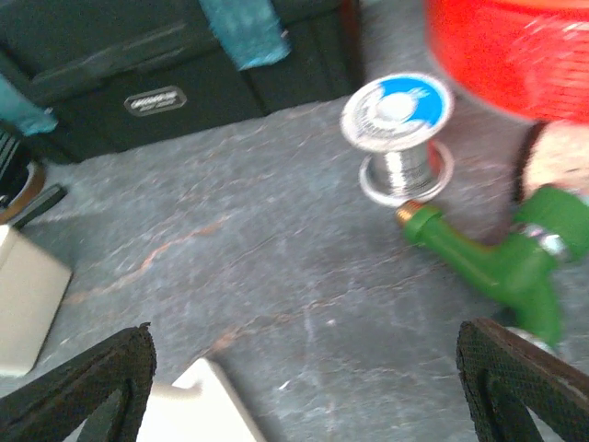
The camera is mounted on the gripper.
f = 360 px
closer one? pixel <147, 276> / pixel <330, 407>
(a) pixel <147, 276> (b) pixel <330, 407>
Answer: b
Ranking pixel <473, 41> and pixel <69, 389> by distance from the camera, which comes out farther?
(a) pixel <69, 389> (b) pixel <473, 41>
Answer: b
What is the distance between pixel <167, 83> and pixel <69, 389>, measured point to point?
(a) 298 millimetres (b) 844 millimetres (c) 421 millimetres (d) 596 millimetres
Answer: a
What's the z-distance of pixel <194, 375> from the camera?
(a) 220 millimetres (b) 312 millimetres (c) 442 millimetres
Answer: a
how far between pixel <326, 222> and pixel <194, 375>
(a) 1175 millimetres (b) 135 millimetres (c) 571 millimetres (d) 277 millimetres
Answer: b
